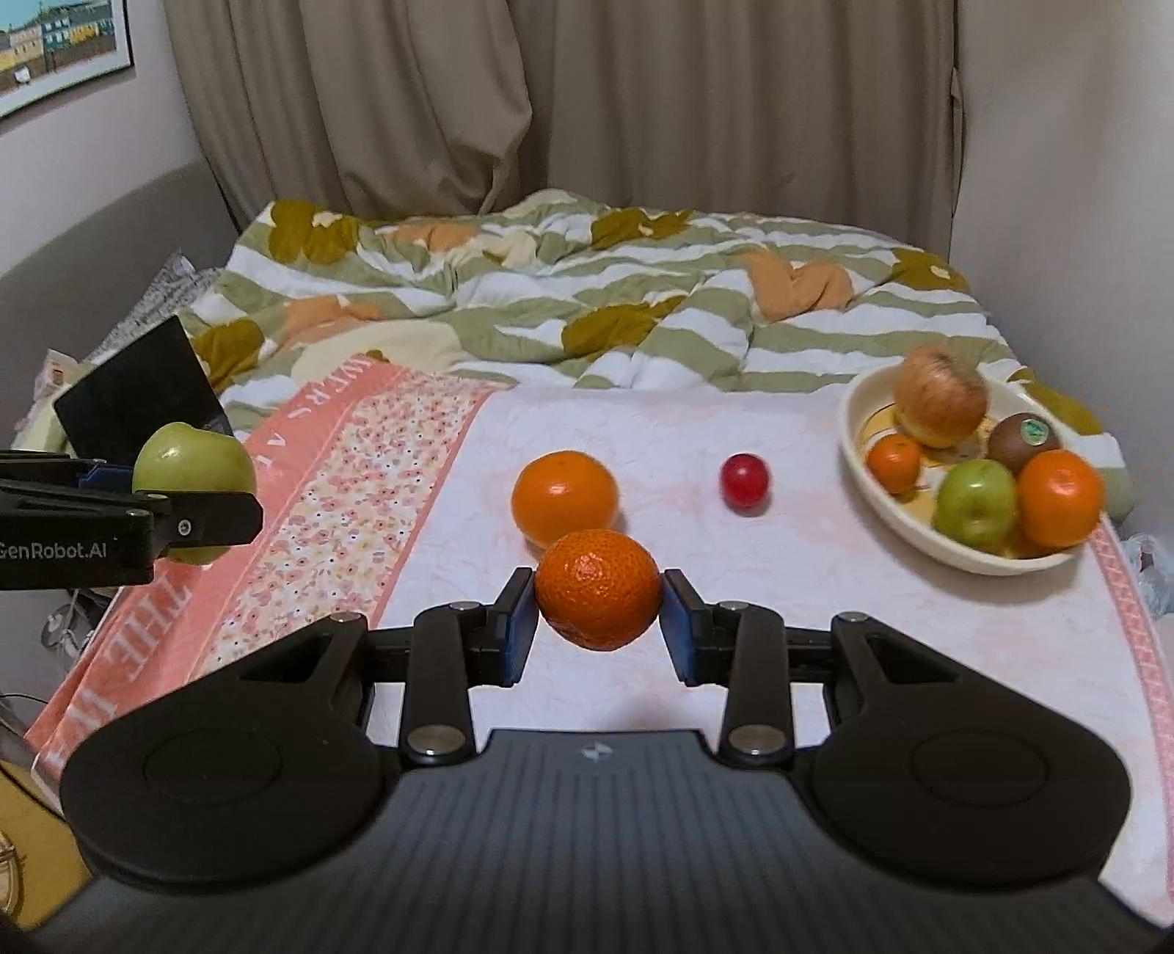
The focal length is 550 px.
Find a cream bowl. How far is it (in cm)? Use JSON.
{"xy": [859, 470], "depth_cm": 28.7}
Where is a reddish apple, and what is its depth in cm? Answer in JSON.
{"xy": [942, 397], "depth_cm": 29.8}
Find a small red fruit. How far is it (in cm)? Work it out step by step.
Position in the image: (745, 481)
Edges: (744, 453), (744, 509)
Size in the image = 509 - 453 = 56 px
Real size: about 3.3 cm
Depth = focal length * real size / size in the image = 550 * 3.3 / 56 = 32.4 cm
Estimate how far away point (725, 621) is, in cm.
10.2
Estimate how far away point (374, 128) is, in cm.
117.9
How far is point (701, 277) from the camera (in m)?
0.921
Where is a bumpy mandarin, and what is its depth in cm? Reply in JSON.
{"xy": [599, 599], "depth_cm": 12.4}
